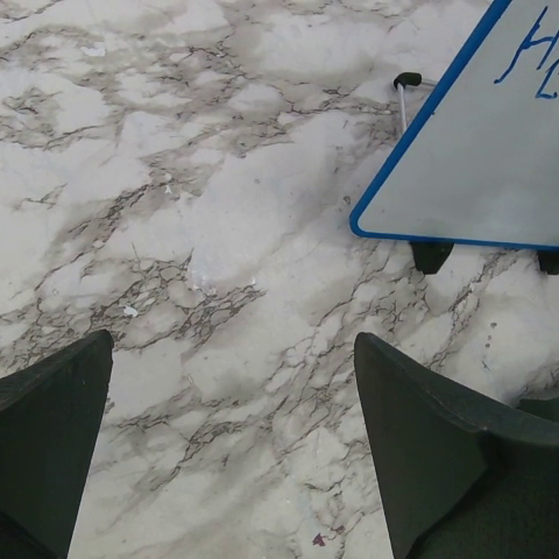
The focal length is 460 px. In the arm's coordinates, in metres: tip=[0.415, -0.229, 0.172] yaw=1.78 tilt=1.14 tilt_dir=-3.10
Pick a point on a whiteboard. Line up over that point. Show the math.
Whiteboard: at (507, 160)
Spot straight below the gripper: (162, 368)
Gap right in the image ≈ 0.198 m
Gap up in the image ≈ 0.128 m
Image right, in the arm's axes = (cos(yaw), sin(yaw)) = (cos(1.78), sin(1.78)) = (-0.208, 0.978)
Image up, in the arm's axes = (-sin(yaw), cos(yaw)) = (-0.978, -0.208)
Move = gap right · image right + gap up · image up = 0.198 · (-0.208, 0.978) + 0.128 · (-0.978, -0.208) = (-0.166, 0.167) m
Goal = tip + move = (0.415, -0.229) + (-0.166, 0.167) = (0.249, -0.062) m
Length of the move = √((-0.166)² + 0.167²) = 0.235 m
Lined up to begin with (within 0.02 m)? 0.235 ≥ 0.02, so no
